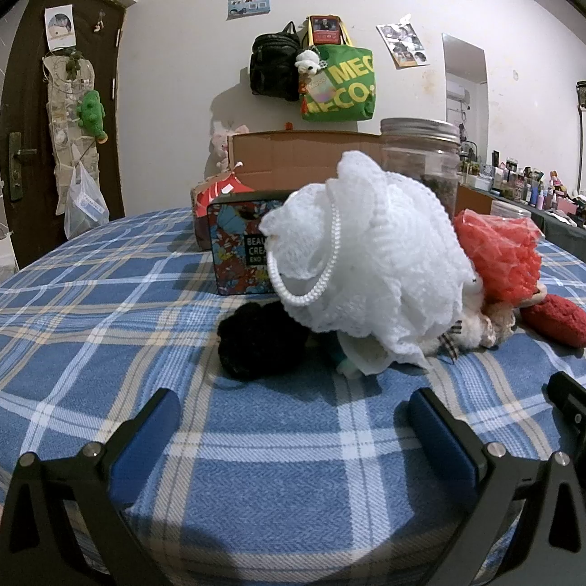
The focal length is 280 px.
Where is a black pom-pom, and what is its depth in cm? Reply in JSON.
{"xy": [261, 341], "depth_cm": 11.8}
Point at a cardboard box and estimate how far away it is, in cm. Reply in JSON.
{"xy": [283, 159], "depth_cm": 44.9}
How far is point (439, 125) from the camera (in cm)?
12.2
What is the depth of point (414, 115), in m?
1.02
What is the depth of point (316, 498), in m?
0.08
